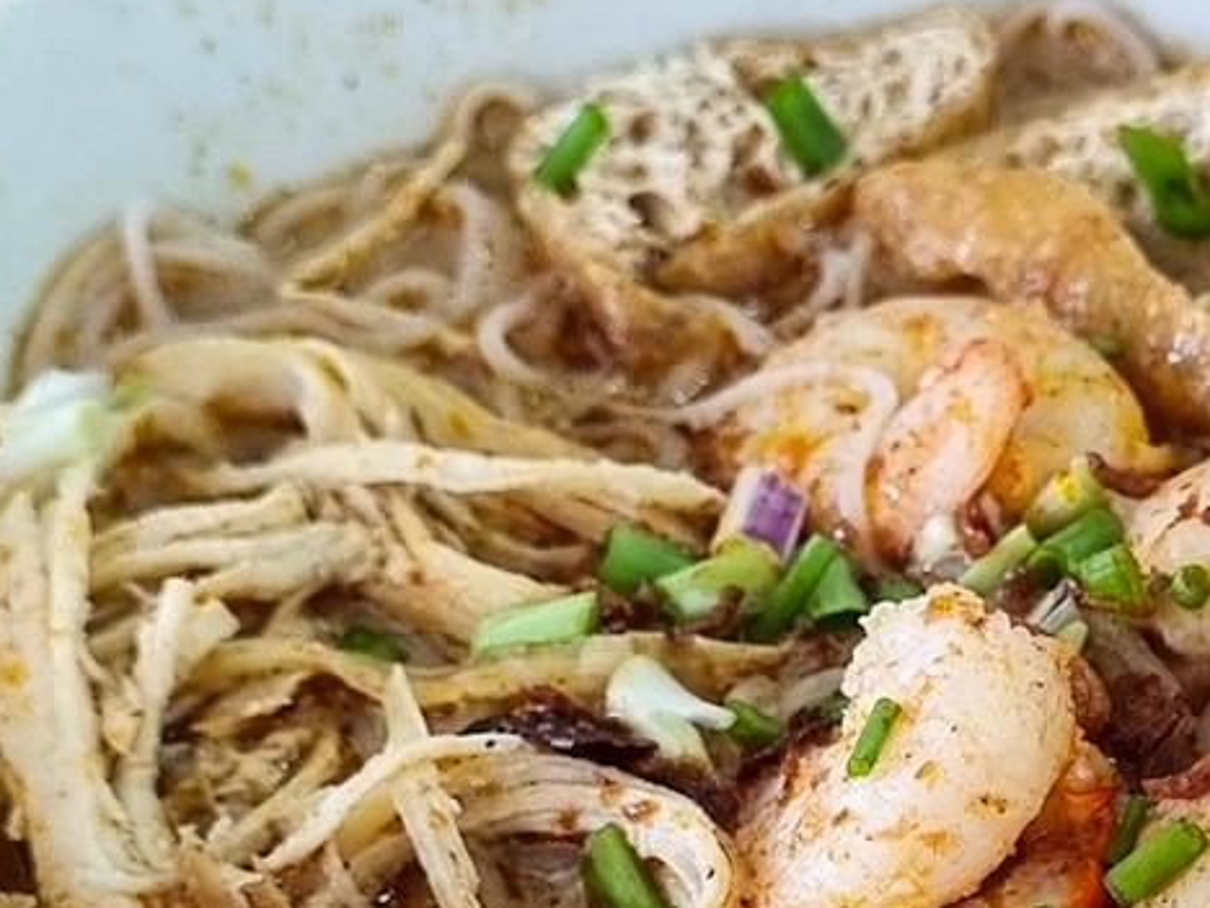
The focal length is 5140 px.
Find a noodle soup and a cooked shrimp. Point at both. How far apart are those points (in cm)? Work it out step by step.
Noodle soup: pixel (1027, 777), depth ≈ 36.5 cm
Cooked shrimp: pixel (932, 420), depth ≈ 39.8 cm
Gap in the image plane ≈ 3.0 cm
Depth gap = 39.8 − 36.5 = 3.3 cm
Total distance = √(gap in the image plane² + depth gap²) = √(3.0² + 3.3²) = 4.5 cm
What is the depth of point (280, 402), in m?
0.42
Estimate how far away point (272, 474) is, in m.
0.41
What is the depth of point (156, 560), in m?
0.40
